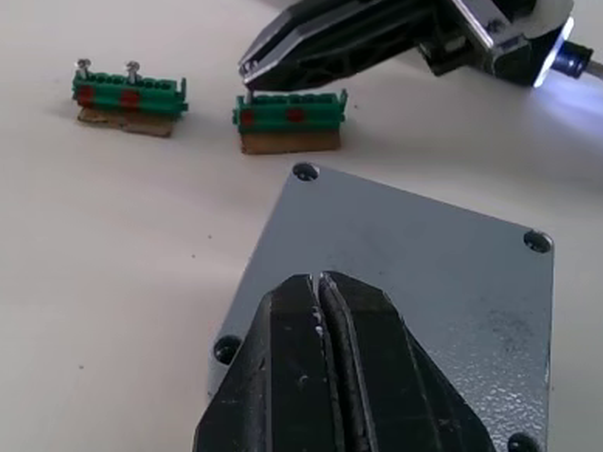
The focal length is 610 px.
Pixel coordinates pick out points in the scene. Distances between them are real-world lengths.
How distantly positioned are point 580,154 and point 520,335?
0.548 feet

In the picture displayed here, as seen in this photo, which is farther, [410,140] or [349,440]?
[410,140]

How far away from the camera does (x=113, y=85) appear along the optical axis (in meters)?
0.250

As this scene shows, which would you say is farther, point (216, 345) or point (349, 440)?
point (216, 345)

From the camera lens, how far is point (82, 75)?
0.251 meters

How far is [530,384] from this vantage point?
0.140 metres

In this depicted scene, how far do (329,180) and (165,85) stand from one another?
11.8 centimetres

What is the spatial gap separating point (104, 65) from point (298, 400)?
256 mm

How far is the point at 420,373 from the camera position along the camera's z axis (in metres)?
0.069

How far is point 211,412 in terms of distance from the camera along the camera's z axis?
65 mm

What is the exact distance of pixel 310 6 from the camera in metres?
0.243

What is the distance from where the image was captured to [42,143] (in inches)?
9.67

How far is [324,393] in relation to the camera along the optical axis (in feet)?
0.212

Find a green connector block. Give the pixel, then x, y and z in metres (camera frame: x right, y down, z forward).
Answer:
[290, 118], at (-0.005, -0.044, 0.254)

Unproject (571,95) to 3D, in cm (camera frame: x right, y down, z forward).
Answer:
(13.5, -6.5, 31.7)

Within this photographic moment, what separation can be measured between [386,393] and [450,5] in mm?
189

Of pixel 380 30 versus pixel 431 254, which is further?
pixel 380 30

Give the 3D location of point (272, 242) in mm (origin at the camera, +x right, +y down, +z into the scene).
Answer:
(-7, 4, 147)
